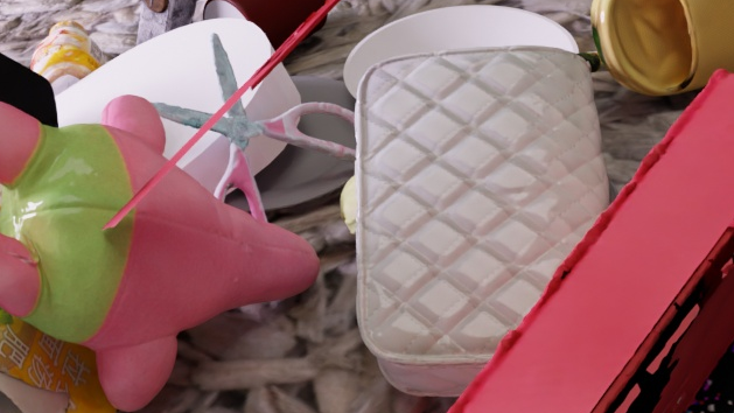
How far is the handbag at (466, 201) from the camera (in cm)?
59.4
